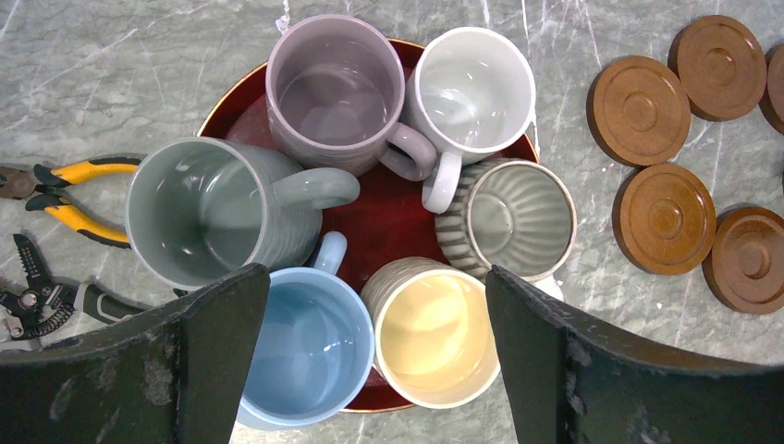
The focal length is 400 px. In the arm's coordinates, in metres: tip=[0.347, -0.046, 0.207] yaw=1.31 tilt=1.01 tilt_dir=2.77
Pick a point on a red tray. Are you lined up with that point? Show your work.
Red tray: pixel (385, 222)
Going straight down, the gripper lands at: (341, 270)
Offset right in the image ~ 0.035 m
Offset up in the image ~ 0.042 m
Image right, in the arm's axes = (cos(yaw), sin(yaw)) = (cos(1.31), sin(1.31)) = (0.258, 0.966)
Image up, in the arm's axes = (-sin(yaw), cos(yaw)) = (-0.966, 0.258)
Move = offset right * image right + offset up * image up = 0.035 * (0.258, 0.966) + 0.042 * (-0.966, 0.258) = (-0.032, 0.045) m
Target = tip + move = (0.347, -0.046) + (-0.032, 0.045) = (0.315, -0.001) m
Distance to move = sqrt((-0.032)**2 + 0.045**2) = 0.055 m
Lined up (within 0.02 m)? 0.055 >= 0.02, so no
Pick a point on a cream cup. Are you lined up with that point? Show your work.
Cream cup: pixel (436, 356)
Going straight down, the gripper lands at: (341, 270)
Offset right in the image ~ 0.070 m
Offset up in the image ~ -0.064 m
Image right, in the arm's axes = (cos(yaw), sin(yaw)) = (cos(1.31), sin(1.31)) = (0.258, 0.966)
Image up, in the arm's axes = (-sin(yaw), cos(yaw)) = (-0.966, 0.258)
Move = offset right * image right + offset up * image up = 0.070 * (0.258, 0.966) + (-0.064) * (-0.966, 0.258) = (0.080, 0.051) m
Target = tip + move = (0.347, -0.046) + (0.080, 0.051) = (0.427, 0.005) m
Distance to move = sqrt(0.080**2 + 0.051**2) = 0.095 m
Lined up (within 0.02 m)? 0.095 >= 0.02, so no
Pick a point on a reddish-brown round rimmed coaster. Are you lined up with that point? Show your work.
Reddish-brown round rimmed coaster: pixel (638, 101)
Going straight down, the gripper lands at: (341, 270)
Offset right in the image ~ 0.288 m
Offset up in the image ~ 0.170 m
Image right, in the arm's axes = (cos(yaw), sin(yaw)) = (cos(1.31), sin(1.31)) = (0.258, 0.966)
Image up, in the arm's axes = (-sin(yaw), cos(yaw)) = (-0.966, 0.258)
Move = offset right * image right + offset up * image up = 0.288 * (0.258, 0.966) + 0.170 * (-0.966, 0.258) = (-0.090, 0.322) m
Target = tip + move = (0.347, -0.046) + (-0.090, 0.322) = (0.257, 0.276) m
Distance to move = sqrt((-0.090)**2 + 0.322**2) = 0.334 m
Lined up (within 0.02 m)? 0.334 >= 0.02, so no
